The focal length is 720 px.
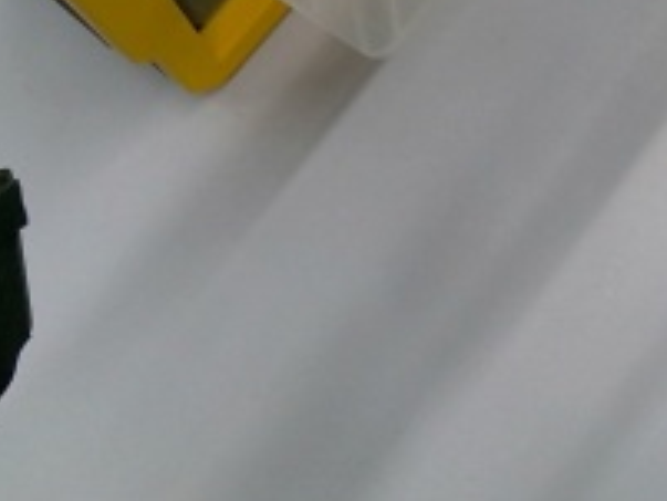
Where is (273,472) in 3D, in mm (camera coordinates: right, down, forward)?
(-22, 80, 267)

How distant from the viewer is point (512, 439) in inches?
10.07

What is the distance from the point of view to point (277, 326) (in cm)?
27.8

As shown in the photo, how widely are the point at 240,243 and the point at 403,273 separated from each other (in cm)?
6.5

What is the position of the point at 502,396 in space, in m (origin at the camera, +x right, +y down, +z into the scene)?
(0.059, 0.051, 0.259)

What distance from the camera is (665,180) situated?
26.4cm

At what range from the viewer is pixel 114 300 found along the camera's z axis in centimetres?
29.1

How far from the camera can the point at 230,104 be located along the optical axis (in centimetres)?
30.0

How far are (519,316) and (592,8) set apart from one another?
12.6cm

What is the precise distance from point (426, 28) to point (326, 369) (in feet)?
0.469

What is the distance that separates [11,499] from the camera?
282 millimetres

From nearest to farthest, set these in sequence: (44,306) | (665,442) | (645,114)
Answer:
(665,442)
(645,114)
(44,306)

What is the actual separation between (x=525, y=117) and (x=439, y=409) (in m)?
0.115

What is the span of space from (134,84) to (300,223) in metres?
0.101

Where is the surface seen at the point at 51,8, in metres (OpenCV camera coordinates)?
(-0.133, -0.114, 0.328)

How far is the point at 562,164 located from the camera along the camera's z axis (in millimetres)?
272

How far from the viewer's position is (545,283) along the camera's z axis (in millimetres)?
264

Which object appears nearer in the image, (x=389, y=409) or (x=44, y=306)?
(x=389, y=409)

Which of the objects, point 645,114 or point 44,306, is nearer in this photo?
point 645,114

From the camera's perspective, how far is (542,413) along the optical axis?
0.256m

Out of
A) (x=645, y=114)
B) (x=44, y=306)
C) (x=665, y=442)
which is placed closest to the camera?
(x=665, y=442)

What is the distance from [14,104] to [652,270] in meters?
0.275

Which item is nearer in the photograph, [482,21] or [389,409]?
[389,409]
